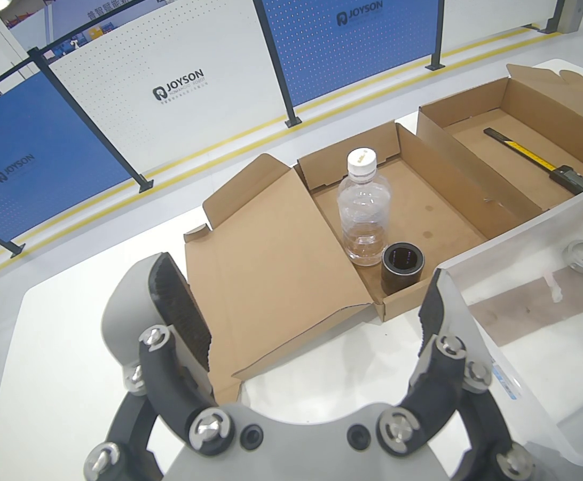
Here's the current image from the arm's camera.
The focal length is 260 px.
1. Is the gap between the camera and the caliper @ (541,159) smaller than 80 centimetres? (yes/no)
yes
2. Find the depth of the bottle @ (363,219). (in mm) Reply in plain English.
Measured from the camera, the bottle @ (363,219) is 311 millimetres away.
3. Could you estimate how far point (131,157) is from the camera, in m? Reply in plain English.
The estimated depth of point (131,157) from the camera is 2.257 metres.
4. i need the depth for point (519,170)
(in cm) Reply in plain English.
The estimated depth of point (519,170) from the camera is 42.3 centimetres.
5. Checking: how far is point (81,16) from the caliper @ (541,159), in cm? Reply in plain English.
Point (81,16) and the caliper @ (541,159) are 246.2 centimetres apart.
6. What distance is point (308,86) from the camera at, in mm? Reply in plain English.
The depth of point (308,86) is 2248 millimetres.
